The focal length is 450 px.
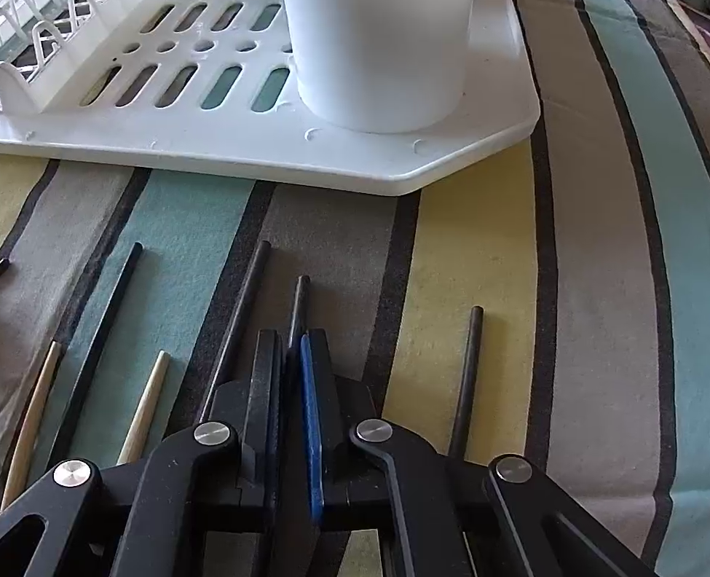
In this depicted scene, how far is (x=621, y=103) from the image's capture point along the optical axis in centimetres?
18.5

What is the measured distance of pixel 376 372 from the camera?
130mm

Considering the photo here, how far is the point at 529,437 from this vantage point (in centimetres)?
12.2

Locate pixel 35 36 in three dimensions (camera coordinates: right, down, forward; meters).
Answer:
(-0.194, -0.152, 0.191)

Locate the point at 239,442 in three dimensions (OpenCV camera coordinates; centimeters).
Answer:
(-2.1, 2.9, 7.9)

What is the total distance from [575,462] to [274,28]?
224 millimetres

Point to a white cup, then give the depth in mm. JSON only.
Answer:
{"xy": [376, 27], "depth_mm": 114}

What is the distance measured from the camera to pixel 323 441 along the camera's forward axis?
81mm

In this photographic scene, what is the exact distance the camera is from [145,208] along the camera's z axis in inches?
5.99

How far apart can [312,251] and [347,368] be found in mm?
41

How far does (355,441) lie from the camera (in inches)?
3.19

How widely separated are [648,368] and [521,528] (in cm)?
10.2

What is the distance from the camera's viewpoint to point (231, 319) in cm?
13.5

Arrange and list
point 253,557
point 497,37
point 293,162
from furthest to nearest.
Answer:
point 497,37, point 293,162, point 253,557

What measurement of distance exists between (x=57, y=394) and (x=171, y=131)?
107mm

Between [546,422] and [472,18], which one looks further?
[472,18]

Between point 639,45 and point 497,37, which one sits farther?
point 639,45

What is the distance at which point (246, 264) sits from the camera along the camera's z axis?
0.14m
